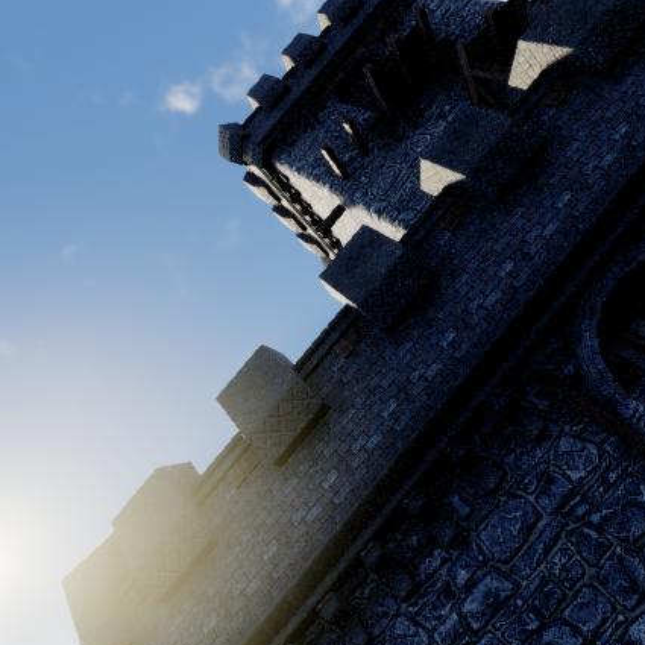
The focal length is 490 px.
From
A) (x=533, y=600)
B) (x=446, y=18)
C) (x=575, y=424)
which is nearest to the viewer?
(x=533, y=600)

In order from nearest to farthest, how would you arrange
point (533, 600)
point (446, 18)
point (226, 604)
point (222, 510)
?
point (533, 600)
point (226, 604)
point (222, 510)
point (446, 18)

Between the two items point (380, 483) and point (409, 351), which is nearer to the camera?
point (380, 483)

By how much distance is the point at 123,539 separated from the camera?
881cm

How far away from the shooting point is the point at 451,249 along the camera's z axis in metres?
8.61

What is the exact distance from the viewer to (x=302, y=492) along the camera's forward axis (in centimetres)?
803

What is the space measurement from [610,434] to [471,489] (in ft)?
6.89

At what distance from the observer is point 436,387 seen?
7655 mm

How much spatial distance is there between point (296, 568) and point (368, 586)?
3.70 ft

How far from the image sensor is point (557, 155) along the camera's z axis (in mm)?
8352

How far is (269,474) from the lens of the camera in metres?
8.50

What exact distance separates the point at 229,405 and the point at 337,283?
2.98 m

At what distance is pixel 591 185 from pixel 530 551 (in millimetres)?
5729

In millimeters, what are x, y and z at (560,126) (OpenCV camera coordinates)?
(4284, -3506, 8577)

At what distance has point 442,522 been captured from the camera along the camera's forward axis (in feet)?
23.3

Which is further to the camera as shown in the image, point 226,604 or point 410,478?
point 226,604

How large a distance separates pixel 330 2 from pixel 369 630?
2461 centimetres

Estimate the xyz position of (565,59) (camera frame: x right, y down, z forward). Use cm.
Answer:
(450, -485, 885)

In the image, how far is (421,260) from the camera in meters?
8.37

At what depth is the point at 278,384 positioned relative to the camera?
8.57 metres

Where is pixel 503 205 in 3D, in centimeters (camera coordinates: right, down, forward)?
(320, -206, 847)

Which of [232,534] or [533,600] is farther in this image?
[232,534]

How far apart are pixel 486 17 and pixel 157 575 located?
1720cm
